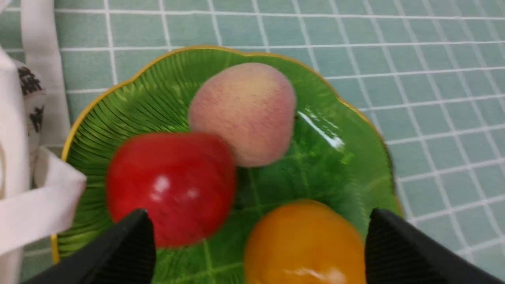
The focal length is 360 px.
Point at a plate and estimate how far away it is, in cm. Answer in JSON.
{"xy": [335, 157], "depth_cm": 30.9}
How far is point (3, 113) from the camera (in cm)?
19.8
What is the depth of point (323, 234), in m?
0.208
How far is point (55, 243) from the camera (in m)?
0.199
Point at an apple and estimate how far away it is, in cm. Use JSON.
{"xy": [169, 187], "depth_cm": 19.1}
